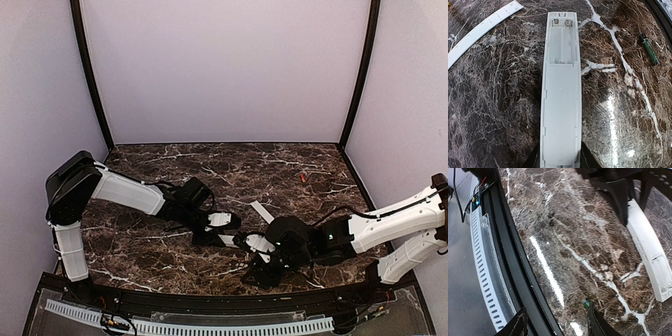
Query: In this picture, how far from the camera is the white slotted strip located at (486, 273)?
Result: Depth: 20.8cm.
Query: What is the distance between the camera and point (474, 214)?
Result: I'd say 26.5cm.
Query: Give me the depth of point (596, 321).
Result: It's roughly 6.9cm from the lens.
Query: Point (634, 293) — depth?
Result: Maybe 13.7cm.
Query: Is point (652, 276) in excess of 20cm from the lens?
Result: no
Query: how far apart point (652, 276) and the white slotted strip located at (486, 273)
Result: Looks like 28.0cm.
Query: How far is point (634, 293) away from point (472, 186)?
Result: roughly 54.7cm
Query: Which is nearer to the camera, would you say: point (472, 186) or point (643, 290)?
Result: Point (643, 290) is closest.
